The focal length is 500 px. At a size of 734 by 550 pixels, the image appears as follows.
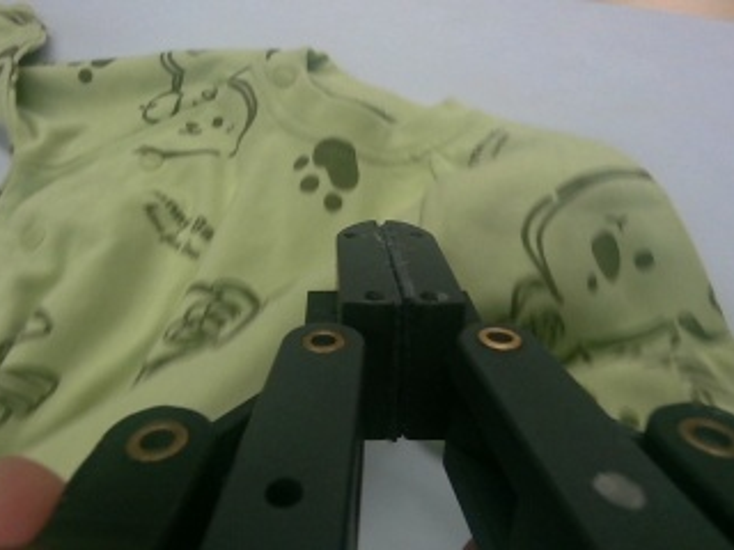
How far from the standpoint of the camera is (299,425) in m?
0.059

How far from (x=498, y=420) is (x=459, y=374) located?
14mm

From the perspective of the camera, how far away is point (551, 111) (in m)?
0.227

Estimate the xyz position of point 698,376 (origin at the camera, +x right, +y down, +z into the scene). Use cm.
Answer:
(8.8, 2.7, 13.5)

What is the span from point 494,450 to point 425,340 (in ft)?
0.076

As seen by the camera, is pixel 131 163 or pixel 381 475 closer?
pixel 381 475

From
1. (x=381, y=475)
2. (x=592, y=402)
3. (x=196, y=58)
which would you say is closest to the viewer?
(x=592, y=402)

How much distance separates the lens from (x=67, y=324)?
0.542ft

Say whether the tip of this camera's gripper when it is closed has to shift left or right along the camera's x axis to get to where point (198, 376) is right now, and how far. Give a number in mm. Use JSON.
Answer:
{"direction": "left", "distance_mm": 51}

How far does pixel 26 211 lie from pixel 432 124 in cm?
17.1

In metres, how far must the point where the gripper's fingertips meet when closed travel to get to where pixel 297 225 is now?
0.087

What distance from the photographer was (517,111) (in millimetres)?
227

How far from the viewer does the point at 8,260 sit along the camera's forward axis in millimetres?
175

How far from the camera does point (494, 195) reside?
6.01 inches

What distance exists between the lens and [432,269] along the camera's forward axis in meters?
0.097

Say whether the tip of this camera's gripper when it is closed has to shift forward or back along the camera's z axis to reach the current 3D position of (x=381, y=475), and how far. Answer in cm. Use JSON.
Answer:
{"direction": "forward", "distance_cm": 2.5}

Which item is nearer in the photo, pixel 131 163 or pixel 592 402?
pixel 592 402

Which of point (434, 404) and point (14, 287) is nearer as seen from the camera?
point (434, 404)

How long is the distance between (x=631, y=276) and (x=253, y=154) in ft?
0.498

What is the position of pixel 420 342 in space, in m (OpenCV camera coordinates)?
(0.009, 0.011, 0.084)

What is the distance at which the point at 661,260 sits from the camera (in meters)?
0.163

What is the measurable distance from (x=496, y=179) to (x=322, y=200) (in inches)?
2.75

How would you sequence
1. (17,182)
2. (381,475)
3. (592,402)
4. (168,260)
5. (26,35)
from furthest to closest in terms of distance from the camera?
(26,35), (17,182), (168,260), (381,475), (592,402)

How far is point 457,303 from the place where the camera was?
84mm

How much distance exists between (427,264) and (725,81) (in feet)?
0.728

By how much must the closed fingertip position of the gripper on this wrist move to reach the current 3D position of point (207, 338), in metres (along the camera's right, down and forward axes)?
(-0.055, 0.014, 0.046)

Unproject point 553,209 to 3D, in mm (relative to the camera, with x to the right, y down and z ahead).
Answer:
(56, -20, 153)
